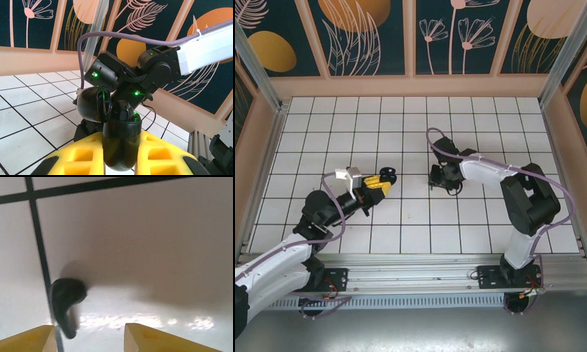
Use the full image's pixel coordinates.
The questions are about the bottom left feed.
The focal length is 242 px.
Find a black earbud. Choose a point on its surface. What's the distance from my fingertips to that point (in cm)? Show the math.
Where the fingertips would meet: at (89, 336), depth ≈ 9.3 cm
Black earbud: at (67, 296), depth ≈ 10.9 cm
Forward = object depth - fingertip depth = 10.9 - 9.3 = 1.6 cm
Right of the fingertips ≈ -1.0 cm
Down from the fingertips ≈ -1.3 cm
Distance = sqrt(forward^2 + right^2 + down^2) = sqrt(1.6^2 + (-1.0)^2 + (-1.3)^2) = 2.3 cm
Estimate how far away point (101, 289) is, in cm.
11.1
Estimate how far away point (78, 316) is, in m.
0.12
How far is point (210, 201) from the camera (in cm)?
9.0
